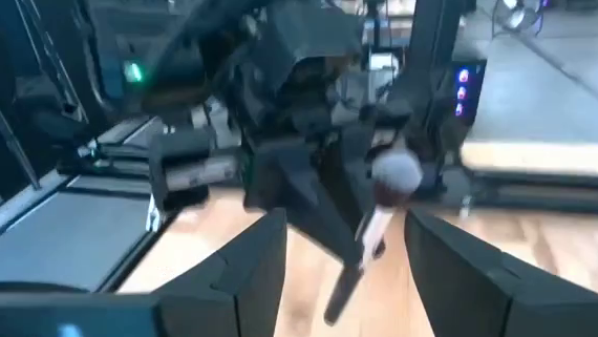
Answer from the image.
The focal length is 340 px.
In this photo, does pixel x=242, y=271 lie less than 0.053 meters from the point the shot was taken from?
nope
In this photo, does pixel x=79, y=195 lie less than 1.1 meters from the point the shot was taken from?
yep
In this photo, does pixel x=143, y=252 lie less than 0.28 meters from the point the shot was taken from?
nope
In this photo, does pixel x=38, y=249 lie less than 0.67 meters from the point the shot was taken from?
yep
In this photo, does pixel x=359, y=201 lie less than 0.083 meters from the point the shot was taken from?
nope
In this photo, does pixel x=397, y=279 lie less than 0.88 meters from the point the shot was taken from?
yep
